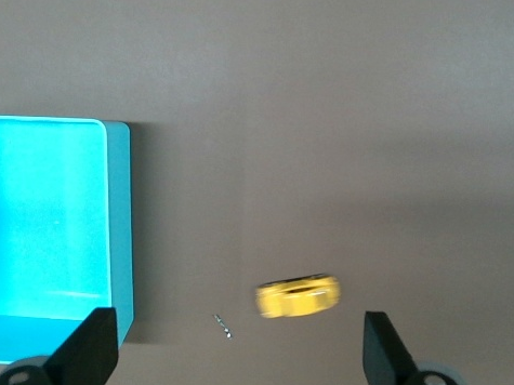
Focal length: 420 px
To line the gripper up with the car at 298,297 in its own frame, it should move 0.052 metres to the right and 0.143 metres down.
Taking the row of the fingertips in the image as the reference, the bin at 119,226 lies above it.
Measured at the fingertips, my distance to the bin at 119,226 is 0.429 metres.
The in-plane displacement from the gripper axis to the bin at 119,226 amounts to 0.185 metres to the left and 0.038 metres down.
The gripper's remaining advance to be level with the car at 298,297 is 0.409 metres.
